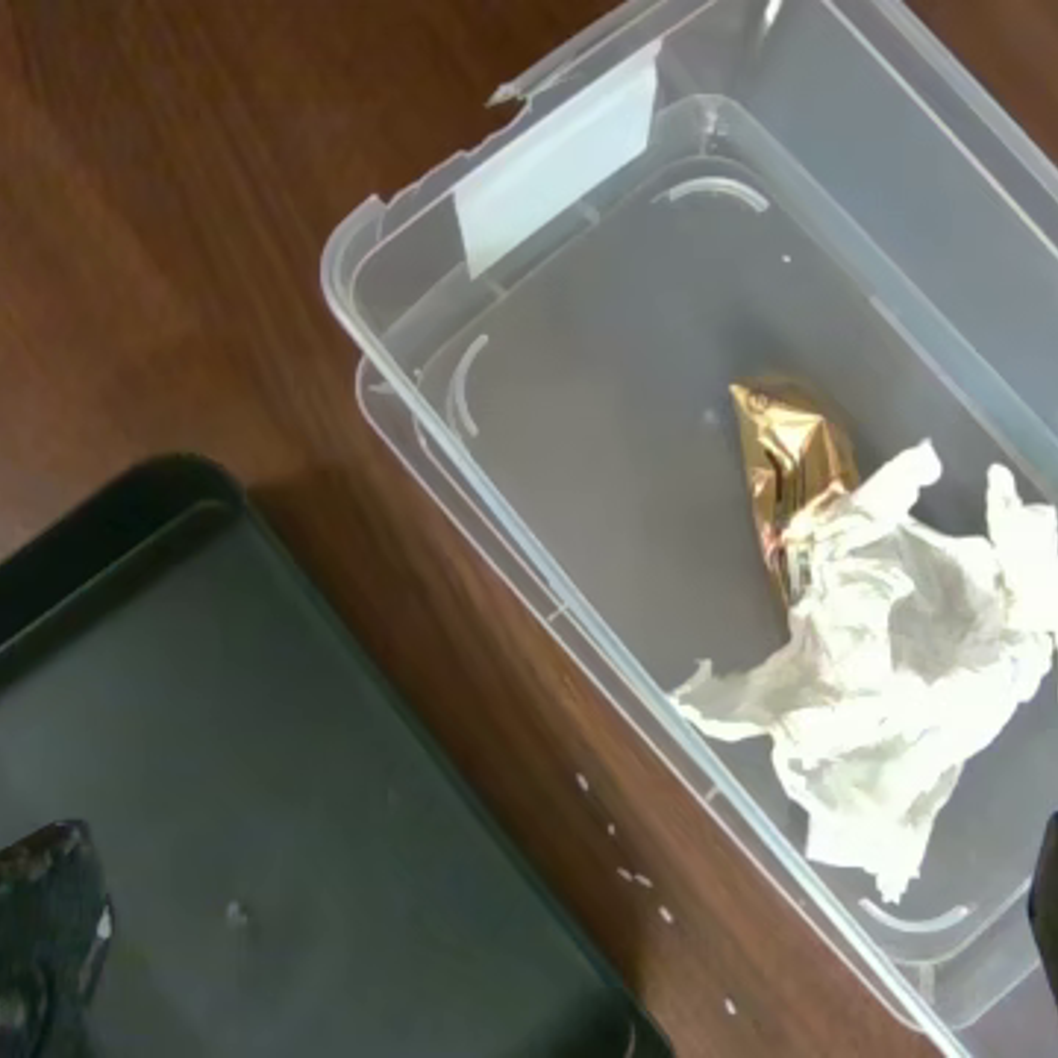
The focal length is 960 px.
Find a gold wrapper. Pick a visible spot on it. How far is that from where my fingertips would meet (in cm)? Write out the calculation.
Where the fingertips would meet: at (568, 868), depth ≈ 9.5 cm
Gold wrapper: at (794, 445), depth ≈ 33.1 cm
Forward = object depth − fingertip depth = 33.1 − 9.5 = 23.6 cm
Right of the fingertips ≈ 7.6 cm
Down from the fingertips ≈ -6.3 cm
Straight-line distance = √(forward² + right² + down²) = √(23.6² + 7.6² + (-6.3)²) = 25.6 cm
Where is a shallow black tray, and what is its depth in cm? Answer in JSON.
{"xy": [136, 692], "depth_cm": 33.6}
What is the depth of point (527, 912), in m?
0.335
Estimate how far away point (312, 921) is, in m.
0.330
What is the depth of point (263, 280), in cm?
35.9
